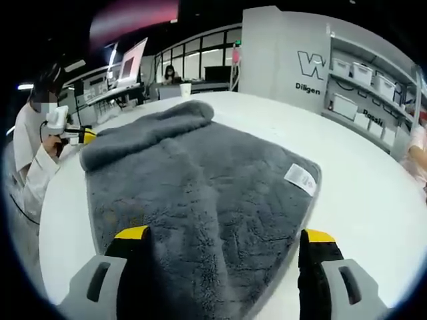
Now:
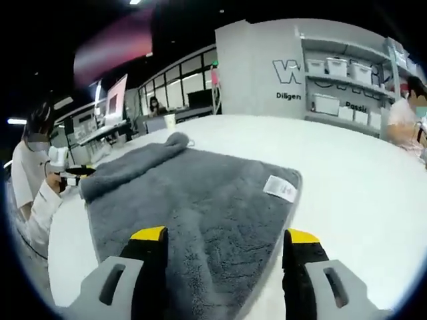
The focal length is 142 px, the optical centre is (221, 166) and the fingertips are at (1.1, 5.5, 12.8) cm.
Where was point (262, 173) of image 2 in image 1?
[284, 159]
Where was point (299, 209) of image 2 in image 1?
[318, 204]
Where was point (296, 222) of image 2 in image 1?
[314, 217]
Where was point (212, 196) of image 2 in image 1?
[232, 174]
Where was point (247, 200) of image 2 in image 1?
[269, 185]
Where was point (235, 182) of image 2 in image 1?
[257, 163]
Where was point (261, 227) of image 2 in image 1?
[281, 216]
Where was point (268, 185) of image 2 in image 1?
[290, 173]
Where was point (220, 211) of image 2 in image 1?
[240, 192]
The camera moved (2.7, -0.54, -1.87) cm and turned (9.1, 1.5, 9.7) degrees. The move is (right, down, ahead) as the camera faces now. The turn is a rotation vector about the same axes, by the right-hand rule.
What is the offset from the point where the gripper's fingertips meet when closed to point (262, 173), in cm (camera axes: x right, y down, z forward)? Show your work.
Match in image 1: (284, 159)
Lens distortion: too large to triangulate
Estimated depth ≈ 24.9 cm
Right of the camera ≈ 7.5 cm
Down from the camera ≈ 1.4 cm
Offset = (right, down, depth) − fingertips = (7.5, 1.4, 24.9) − (1.1, 5.5, 12.8) = (6.4, -4.1, 12.1) cm
If I closed now, would that point be between the fingertips? no
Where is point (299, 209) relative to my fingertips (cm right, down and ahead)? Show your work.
Match in image 1: (318, 204)
Lens distortion: too large to triangulate
Estimated depth ≈ 16.8 cm
Right of the camera ≈ 10.9 cm
Down from the camera ≈ 5.9 cm
Offset = (right, down, depth) − fingertips = (10.9, 5.9, 16.8) − (1.1, 5.5, 12.8) = (9.8, 0.4, 4.0) cm
If I closed now, would that point be between the fingertips? no
